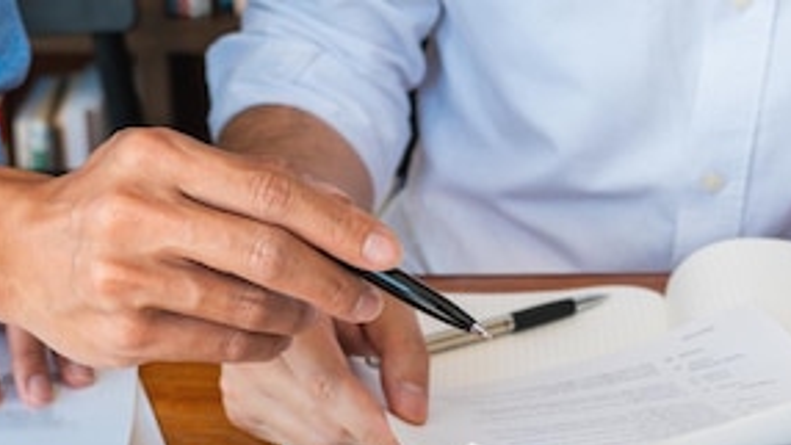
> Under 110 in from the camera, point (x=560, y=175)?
yes
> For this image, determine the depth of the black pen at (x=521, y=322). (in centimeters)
approx. 150.9 cm
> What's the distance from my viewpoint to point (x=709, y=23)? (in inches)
approx. 67.7 in
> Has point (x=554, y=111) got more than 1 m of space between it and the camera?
yes
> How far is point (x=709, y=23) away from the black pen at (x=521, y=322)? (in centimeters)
approx. 31.2 cm
